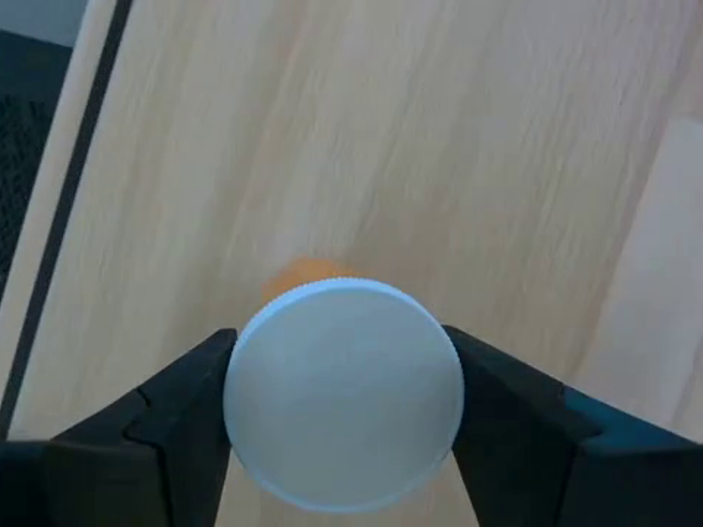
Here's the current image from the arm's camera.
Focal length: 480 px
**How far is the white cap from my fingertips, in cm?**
Distance from the claw tips to the white cap is estimated at 2.5 cm.

